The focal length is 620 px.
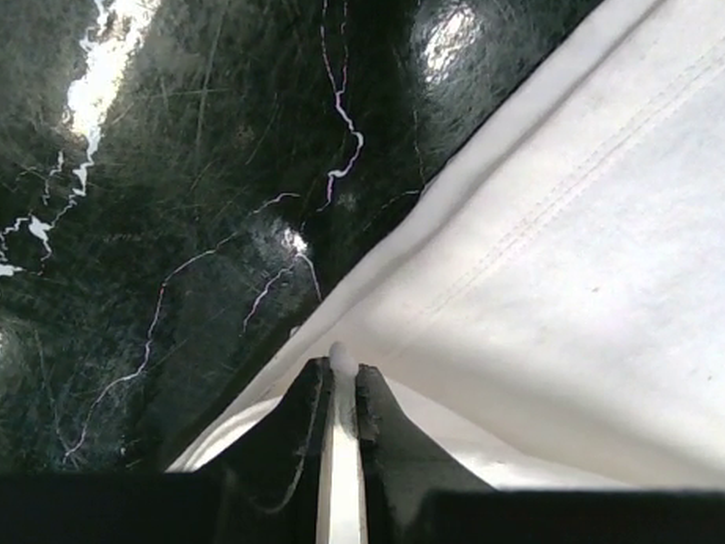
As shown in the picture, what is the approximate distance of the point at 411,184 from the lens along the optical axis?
14.6 centimetres

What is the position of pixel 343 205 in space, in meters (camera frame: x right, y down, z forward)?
(-0.005, -0.016, 0.148)

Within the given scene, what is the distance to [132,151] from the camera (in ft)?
0.46

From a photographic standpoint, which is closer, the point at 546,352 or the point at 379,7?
the point at 379,7

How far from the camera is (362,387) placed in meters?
0.13

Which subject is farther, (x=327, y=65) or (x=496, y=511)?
(x=327, y=65)

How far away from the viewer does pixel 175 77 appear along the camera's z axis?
130 millimetres

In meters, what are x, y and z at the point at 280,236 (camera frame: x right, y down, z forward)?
(-0.020, -0.009, 0.153)

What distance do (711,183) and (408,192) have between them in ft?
0.24

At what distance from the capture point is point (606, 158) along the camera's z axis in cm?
14.3

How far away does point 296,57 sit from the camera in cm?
12.8

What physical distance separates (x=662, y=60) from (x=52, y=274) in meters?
0.15

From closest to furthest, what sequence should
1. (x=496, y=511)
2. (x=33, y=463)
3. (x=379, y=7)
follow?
(x=496, y=511), (x=379, y=7), (x=33, y=463)

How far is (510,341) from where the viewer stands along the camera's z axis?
0.574 ft

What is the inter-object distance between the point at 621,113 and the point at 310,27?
0.07m

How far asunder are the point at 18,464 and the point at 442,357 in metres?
0.15

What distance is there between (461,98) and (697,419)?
137 mm

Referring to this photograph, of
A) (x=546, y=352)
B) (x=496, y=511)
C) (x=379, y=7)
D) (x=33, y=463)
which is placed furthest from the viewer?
(x=33, y=463)

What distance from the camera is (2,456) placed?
0.653ft

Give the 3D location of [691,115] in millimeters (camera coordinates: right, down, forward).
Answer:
(73, -35, 138)

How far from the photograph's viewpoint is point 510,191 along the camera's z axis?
0.15 meters

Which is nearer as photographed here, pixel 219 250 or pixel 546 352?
pixel 219 250
